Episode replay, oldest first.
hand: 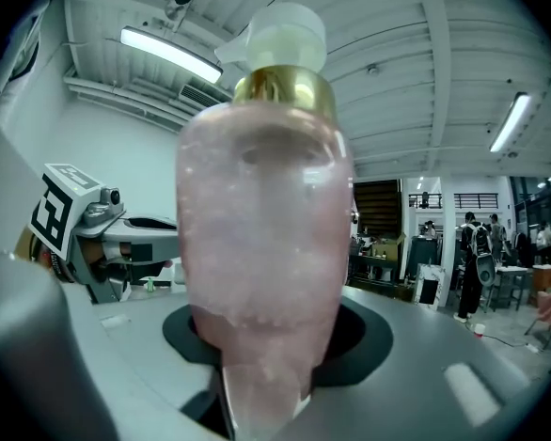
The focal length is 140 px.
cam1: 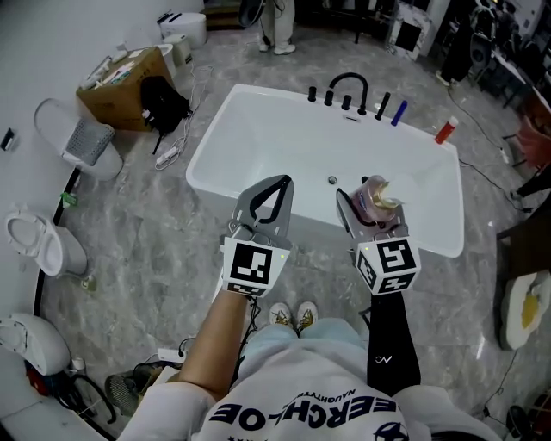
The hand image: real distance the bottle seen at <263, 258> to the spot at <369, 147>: 2.98 metres
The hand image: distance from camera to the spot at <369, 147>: 2.08 metres
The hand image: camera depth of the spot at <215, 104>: 1.48 metres
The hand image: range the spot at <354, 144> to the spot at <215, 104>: 2.33 metres
